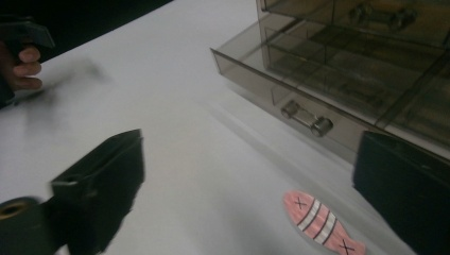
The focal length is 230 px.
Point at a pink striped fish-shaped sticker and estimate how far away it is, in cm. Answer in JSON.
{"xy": [313, 218], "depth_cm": 15.5}
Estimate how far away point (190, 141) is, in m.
0.230
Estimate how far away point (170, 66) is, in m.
0.345
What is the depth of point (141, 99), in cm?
30.2
